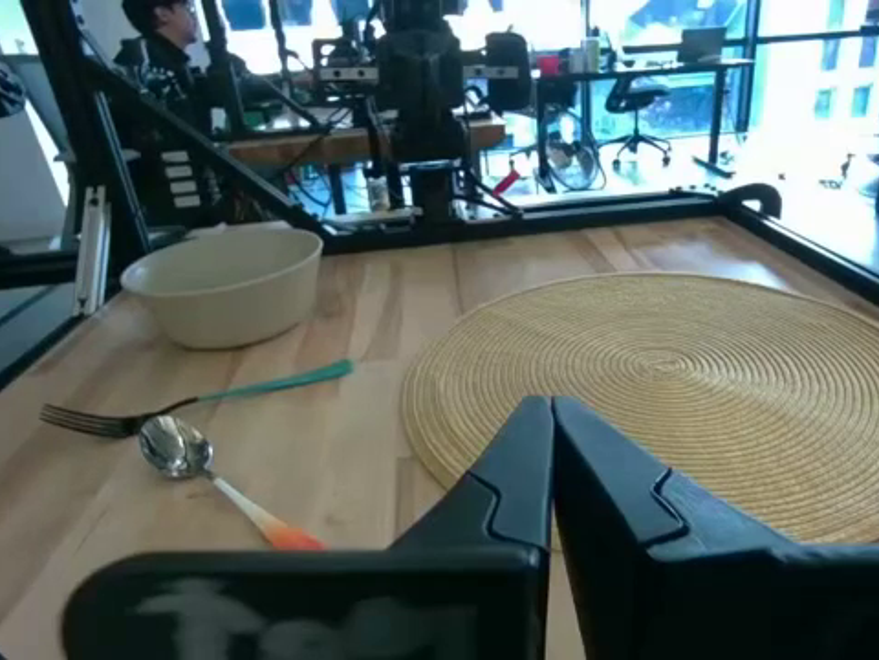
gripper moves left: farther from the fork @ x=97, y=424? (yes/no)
no
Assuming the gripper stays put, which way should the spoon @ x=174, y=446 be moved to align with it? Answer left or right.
right
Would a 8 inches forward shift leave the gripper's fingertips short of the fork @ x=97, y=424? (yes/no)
yes
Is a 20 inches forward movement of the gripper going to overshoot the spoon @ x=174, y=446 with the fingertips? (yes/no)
yes
